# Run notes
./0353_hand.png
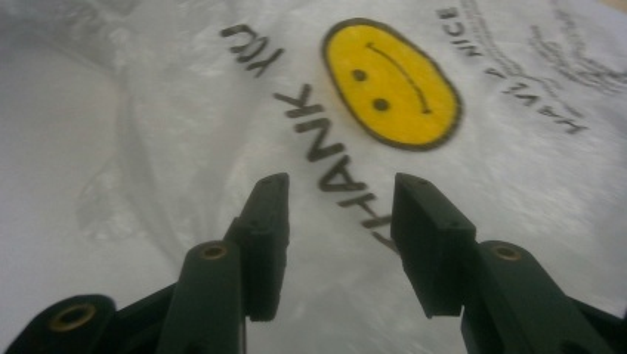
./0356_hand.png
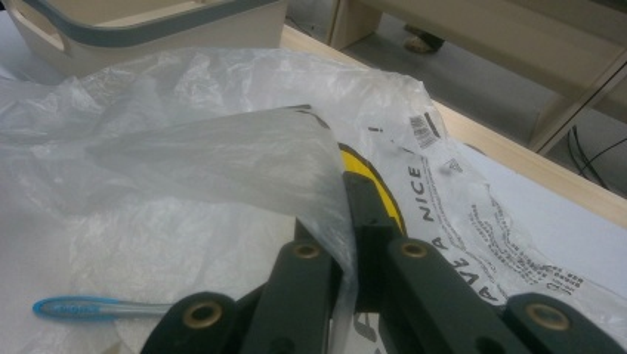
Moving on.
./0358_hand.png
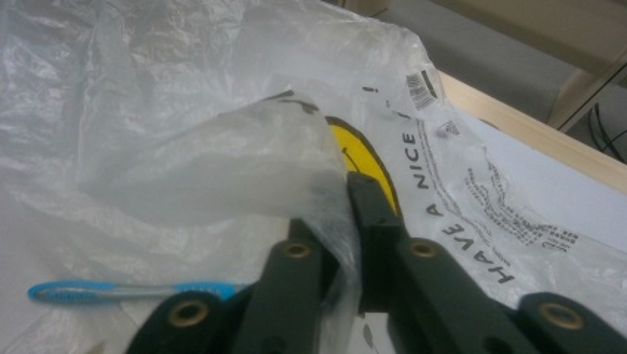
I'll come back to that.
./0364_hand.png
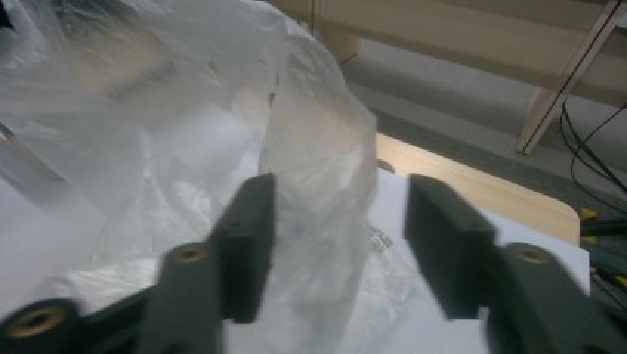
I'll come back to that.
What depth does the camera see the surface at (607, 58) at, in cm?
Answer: About 117 cm
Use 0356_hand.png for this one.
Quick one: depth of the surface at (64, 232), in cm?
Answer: About 22 cm
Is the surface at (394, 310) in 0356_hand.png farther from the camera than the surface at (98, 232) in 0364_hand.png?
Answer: No
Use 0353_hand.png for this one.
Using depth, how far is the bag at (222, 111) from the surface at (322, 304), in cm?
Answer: About 14 cm
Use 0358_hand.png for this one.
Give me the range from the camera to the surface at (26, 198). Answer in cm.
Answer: About 22 cm
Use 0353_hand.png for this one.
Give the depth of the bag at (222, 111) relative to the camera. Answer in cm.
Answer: About 22 cm
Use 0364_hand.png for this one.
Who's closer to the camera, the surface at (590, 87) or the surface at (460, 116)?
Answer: The surface at (590, 87)
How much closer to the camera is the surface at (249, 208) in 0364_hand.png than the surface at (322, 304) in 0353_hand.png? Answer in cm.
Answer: 8 cm
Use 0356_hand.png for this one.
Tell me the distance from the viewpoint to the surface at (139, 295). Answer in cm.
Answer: About 21 cm
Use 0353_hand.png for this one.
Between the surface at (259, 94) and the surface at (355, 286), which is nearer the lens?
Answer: The surface at (355, 286)
